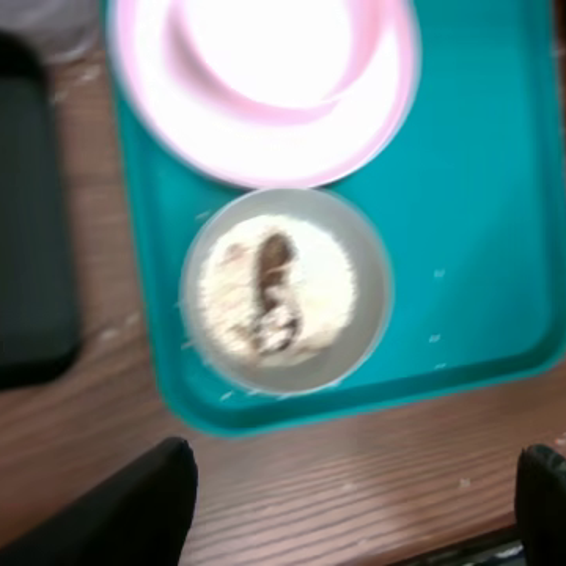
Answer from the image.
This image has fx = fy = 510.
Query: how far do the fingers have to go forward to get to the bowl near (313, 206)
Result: Roughly 23.3 centimeters.
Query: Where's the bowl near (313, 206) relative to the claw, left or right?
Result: My answer: left.
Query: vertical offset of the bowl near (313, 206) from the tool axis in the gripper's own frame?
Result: It's 2.4 centimeters down.
